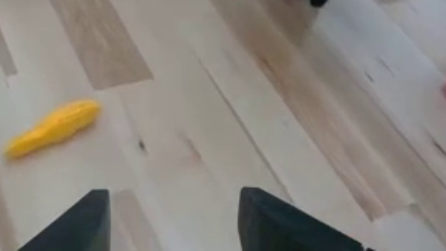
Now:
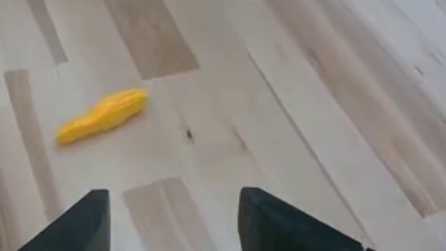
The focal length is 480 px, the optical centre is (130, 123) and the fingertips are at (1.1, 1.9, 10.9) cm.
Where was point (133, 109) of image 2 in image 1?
[85, 121]
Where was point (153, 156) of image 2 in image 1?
[105, 168]
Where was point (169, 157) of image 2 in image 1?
[121, 168]
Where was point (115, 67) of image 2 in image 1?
[67, 78]
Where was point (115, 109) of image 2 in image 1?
[66, 121]
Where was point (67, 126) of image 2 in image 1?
[17, 139]
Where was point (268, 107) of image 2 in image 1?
[221, 115]
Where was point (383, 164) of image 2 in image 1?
[334, 170]
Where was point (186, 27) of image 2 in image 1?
[139, 36]
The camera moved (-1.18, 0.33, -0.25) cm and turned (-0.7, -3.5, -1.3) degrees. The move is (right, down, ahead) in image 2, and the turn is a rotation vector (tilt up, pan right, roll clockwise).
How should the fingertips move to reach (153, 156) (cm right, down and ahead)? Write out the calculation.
In image 1: (105, 168)
Lens distortion: small
Corrected for the turn = (105, 168) rotated by (0.7, 3.5, 1.3) degrees = (133, 162)
Parallax in x = 133 - 153 = -20 px
Pixels from centre = 133 - 130 = 3 px
Depth = (focal length * move right - pixels from centre * move ahead) / parallax = (480 * (-1.18) - 3 * (-0.25)) / (-20) = (-566.4 - (-0.75)) / (-20) = -565.65 / (-20) = 28.3 cm
Right of the camera = (x - centre x) * depth / focal length = (153 - 130) * 28.3 / 480 = 1.4 cm
Down from the camera = (y - centre y) * depth / focal length = (156 - 123) * 28.3 / 480 = 1.9 cm
From the fingertips = (right, down, depth) - fingertips = (1.4, 1.9, 28.3) - (1.1, 1.9, 10.9) = (0.3, 0.0, 17.4) cm
Between the fingers? no
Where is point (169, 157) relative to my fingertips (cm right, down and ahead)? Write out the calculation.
In image 1: (121, 168)
Lens distortion: small
Corrected for the turn = (121, 168) rotated by (0.7, 3.5, 1.3) degrees = (149, 162)
Parallax in x = 149 - 169 = -20 px
Pixels from centre = 149 - 130 = 19 px
Depth = (focal length * move right - pixels from centre * move ahead) / parallax = (480 * (-1.18) - 19 * (-0.25)) / (-20) = (-566.4 - (-4.75)) / (-20) = -561.65 / (-20) = 28.1 cm
Right of the camera = (x - centre x) * depth / focal length = (169 - 130) * 28.1 / 480 = 2.3 cm
Down from the camera = (y - centre y) * depth / focal length = (157 - 123) * 28.1 / 480 = 2.0 cm
From the fingertips = (right, down, depth) - fingertips = (2.3, 2.0, 28.1) - (1.1, 1.9, 10.9) = (1.2, 0.1, 17.2) cm
Between the fingers? no
